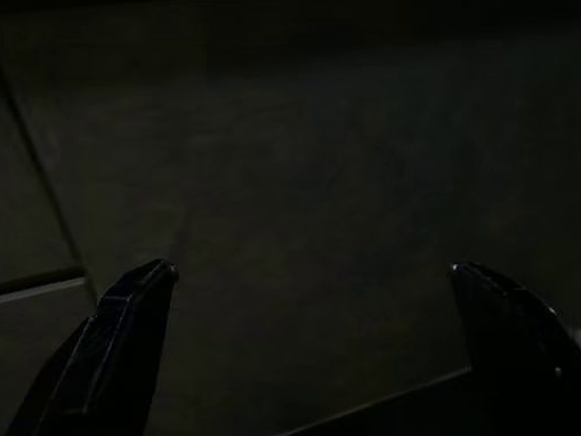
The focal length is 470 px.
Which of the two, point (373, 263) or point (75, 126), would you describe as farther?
point (373, 263)

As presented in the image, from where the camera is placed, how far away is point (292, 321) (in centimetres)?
48.3

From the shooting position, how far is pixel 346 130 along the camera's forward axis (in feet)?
1.096

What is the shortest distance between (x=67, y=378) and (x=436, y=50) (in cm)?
31.1

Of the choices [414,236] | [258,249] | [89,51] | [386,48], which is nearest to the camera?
[89,51]

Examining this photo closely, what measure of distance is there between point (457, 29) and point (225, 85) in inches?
6.31

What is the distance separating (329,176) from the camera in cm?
35.9

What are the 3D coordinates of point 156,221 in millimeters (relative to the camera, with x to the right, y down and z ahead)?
(-94, 3, 326)

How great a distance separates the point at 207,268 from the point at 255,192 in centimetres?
8.2

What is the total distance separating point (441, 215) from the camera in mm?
451

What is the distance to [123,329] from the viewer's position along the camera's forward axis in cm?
7.8

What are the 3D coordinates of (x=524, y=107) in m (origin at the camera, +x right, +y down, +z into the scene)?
(0.195, -0.092, 0.389)

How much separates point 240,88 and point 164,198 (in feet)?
0.301

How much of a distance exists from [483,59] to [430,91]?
0.143ft

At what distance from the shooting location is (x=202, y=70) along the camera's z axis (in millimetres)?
263

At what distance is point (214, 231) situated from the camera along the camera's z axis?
1.159ft

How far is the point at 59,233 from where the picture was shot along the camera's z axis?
30.3cm

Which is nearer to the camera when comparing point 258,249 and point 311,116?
point 311,116

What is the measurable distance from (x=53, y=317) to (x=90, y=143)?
161 mm

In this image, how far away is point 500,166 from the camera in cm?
43.2

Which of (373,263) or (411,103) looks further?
(373,263)

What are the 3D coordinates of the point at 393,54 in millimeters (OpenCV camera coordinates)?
(67, -107, 304)

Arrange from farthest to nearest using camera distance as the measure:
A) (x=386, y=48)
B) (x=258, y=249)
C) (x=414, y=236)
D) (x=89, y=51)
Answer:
(x=414, y=236), (x=258, y=249), (x=386, y=48), (x=89, y=51)
